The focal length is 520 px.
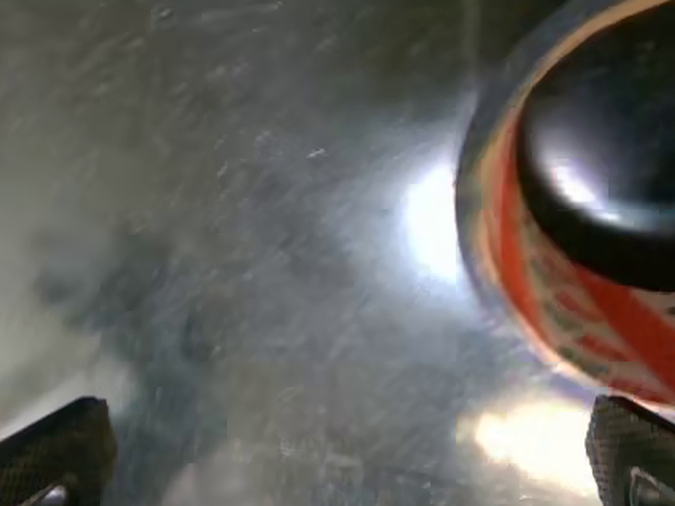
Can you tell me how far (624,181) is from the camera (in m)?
0.133

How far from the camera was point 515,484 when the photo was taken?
0.191m

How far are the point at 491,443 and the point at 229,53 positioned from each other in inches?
6.54

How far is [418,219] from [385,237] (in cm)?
1.4

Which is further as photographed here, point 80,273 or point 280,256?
point 80,273

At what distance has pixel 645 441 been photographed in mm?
80

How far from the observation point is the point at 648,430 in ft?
0.267

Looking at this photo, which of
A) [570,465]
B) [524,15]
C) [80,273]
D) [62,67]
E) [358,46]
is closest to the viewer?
[524,15]

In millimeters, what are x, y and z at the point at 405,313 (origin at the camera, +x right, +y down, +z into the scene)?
(24, 21, 184)

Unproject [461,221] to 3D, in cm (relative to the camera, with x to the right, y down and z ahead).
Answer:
(3.8, -1.0, 16.0)

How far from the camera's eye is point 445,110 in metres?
0.149

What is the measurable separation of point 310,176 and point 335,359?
0.074m

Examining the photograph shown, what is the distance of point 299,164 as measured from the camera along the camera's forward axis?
18.0 centimetres

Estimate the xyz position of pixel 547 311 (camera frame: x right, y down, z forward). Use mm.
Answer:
(51, 14, 126)

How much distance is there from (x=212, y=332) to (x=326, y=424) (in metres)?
0.065

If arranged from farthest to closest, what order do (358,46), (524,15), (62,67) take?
(62,67)
(358,46)
(524,15)

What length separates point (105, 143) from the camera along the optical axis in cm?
21.9

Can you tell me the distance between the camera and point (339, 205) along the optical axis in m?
0.178

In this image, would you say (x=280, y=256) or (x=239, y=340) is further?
(x=239, y=340)

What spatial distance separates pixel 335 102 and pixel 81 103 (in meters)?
0.118

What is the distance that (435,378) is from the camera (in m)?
0.189

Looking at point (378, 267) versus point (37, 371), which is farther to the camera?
point (37, 371)

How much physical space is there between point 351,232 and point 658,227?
3.62 inches
